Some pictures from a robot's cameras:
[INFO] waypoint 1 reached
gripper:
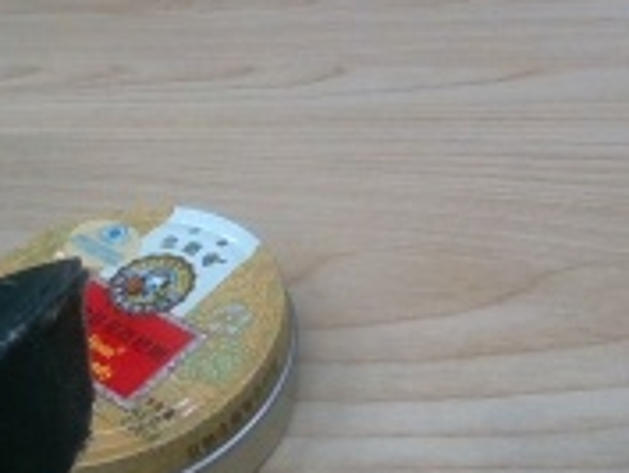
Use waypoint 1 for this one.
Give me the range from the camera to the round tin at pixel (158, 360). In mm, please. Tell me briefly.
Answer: 140 mm, roughly.
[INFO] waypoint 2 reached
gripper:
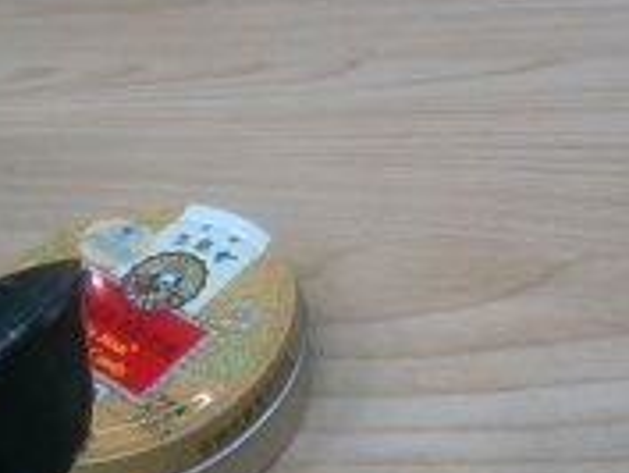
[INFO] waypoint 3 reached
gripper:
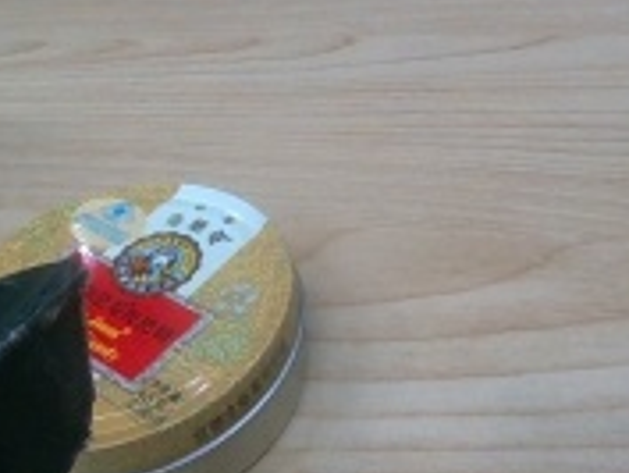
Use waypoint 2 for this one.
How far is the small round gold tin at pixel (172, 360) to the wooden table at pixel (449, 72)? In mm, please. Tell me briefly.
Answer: Somewhere around 157 mm.
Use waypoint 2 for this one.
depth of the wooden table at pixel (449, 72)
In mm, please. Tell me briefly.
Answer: Somewhere near 258 mm.
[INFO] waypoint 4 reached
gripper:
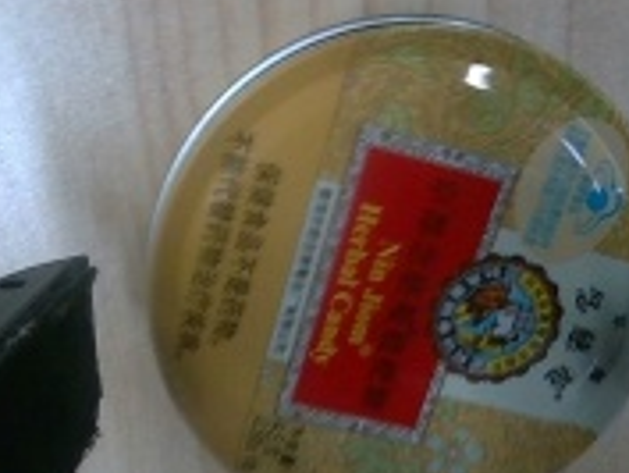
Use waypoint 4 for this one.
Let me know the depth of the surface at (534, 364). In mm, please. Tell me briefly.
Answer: Somewhere near 107 mm.
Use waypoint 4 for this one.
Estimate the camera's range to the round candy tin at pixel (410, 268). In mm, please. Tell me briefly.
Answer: Approximately 101 mm.
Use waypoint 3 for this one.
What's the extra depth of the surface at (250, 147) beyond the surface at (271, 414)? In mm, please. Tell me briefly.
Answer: 83 mm farther.
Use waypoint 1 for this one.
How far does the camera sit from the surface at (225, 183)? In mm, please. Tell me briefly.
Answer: 224 mm.
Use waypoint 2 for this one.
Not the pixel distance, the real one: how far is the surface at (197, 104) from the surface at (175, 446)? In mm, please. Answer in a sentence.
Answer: I'd say 157 mm.
